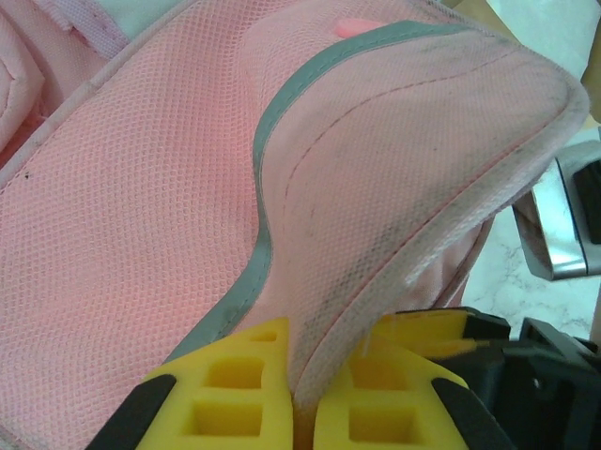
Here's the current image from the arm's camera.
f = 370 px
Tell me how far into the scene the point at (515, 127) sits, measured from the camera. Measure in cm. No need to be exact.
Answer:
6 cm
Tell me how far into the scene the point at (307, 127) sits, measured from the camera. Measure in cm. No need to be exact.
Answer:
9 cm
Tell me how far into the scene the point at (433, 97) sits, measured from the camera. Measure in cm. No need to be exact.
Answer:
8 cm
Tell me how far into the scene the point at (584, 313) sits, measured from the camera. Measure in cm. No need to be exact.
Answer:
44 cm
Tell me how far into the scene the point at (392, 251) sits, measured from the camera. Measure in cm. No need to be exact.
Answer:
6 cm
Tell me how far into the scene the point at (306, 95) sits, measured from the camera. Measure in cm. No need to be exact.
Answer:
10 cm
